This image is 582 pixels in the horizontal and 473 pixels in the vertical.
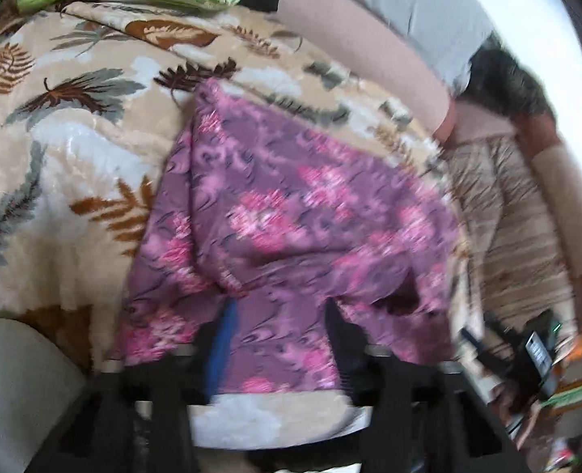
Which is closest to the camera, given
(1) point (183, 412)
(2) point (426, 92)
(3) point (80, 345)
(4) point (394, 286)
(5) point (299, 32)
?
(1) point (183, 412)

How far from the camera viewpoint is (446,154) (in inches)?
27.60

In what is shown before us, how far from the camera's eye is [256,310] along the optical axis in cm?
19.1

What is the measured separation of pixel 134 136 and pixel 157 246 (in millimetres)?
112

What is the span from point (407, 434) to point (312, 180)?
226 mm

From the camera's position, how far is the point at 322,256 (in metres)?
0.223

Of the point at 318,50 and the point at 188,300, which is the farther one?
the point at 318,50

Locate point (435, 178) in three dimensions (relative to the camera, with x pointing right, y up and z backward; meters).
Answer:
(0.373, 0.151, -0.553)

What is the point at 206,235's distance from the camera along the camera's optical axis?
176mm

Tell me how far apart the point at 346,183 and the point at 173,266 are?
0.200 m

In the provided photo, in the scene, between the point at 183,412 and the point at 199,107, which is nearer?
the point at 183,412

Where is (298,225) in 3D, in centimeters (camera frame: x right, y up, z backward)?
(0.6, 1.0, -21.9)

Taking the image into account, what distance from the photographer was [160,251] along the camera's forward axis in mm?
154

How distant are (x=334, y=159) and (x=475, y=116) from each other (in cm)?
85.3

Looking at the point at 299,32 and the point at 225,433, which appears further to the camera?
the point at 299,32

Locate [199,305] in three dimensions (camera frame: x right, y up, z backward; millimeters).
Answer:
(-65, -49, -164)

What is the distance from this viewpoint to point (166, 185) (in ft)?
0.574

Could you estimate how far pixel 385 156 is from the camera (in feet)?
1.508

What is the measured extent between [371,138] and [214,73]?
0.318 m

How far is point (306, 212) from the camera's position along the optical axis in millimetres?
227

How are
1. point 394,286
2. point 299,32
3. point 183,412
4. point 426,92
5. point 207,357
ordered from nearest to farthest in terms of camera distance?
point 183,412 → point 207,357 → point 394,286 → point 299,32 → point 426,92

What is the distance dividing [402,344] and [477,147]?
76.8 centimetres

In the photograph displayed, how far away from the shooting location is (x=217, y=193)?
19.0 cm
